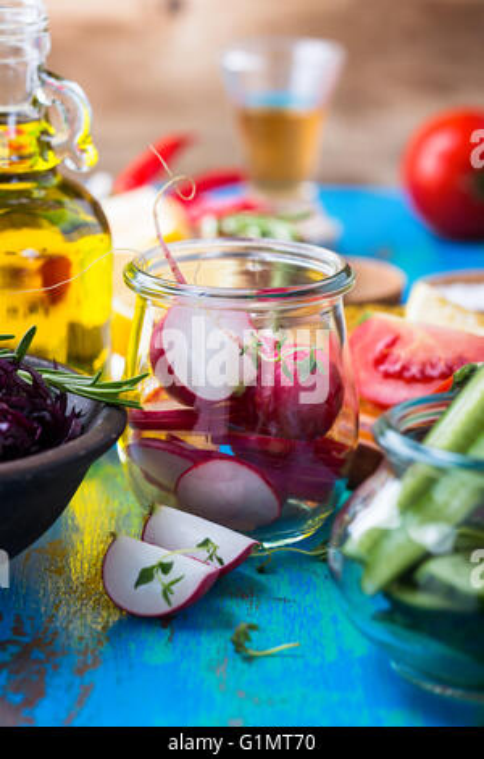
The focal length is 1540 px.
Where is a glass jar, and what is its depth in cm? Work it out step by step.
Pixel: (241, 385)
Opposite edges: (231, 239), (267, 546)
Span in pixels = sqrt((267 - 231)^2 + (546 - 239)^2) = 309 px
Actual span ≈ 8.1 cm
Distance from the camera = focal length * actual span / span in pixels = 1540 * 8.1 / 309 = 40.4 cm
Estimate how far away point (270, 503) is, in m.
0.402
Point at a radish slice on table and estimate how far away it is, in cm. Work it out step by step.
Pixel: (162, 583)
Opposite edges: (104, 570), (210, 587)
Span in pixels = sqrt((210 - 104)^2 + (587 - 570)^2) = 107 px
Actual span ≈ 2.7 cm
Distance from the camera = focal length * actual span / span in pixels = 1540 * 2.7 / 107 = 38.9 cm
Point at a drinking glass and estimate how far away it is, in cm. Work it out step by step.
Pixel: (281, 109)
Opposite edges: (279, 202), (283, 37)
Span in pixels = sqrt((283 - 279)^2 + (202 - 37)^2) = 165 px
Actual span ≈ 8.7 cm
Distance from the camera = focal length * actual span / span in pixels = 1540 * 8.7 / 165 = 81.2 cm
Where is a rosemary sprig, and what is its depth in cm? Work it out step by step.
Pixel: (71, 378)
Opposite edges: (0, 349), (139, 404)
Span in pixels = sqrt((139 - 0)^2 + (404 - 349)^2) = 149 px
Actual span ≈ 3.9 cm
Distance from the camera = focal length * actual span / span in pixels = 1540 * 3.9 / 149 = 40.3 cm
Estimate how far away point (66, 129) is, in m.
0.462
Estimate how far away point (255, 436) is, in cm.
40.0
